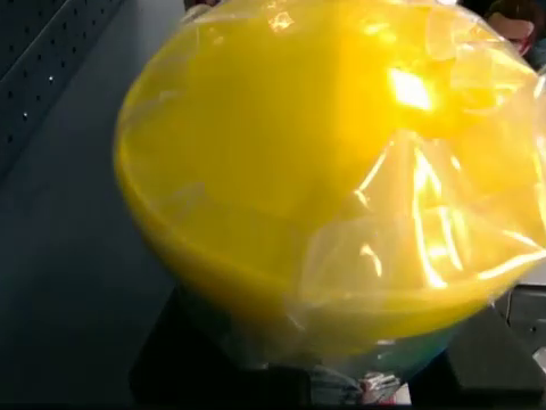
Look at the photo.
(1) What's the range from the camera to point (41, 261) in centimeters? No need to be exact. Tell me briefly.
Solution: 26 cm from the camera.
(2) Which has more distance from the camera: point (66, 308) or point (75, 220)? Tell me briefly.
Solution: That would be point (75, 220).
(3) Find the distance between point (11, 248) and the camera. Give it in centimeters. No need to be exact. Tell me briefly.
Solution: Roughly 26 cm from the viewpoint.
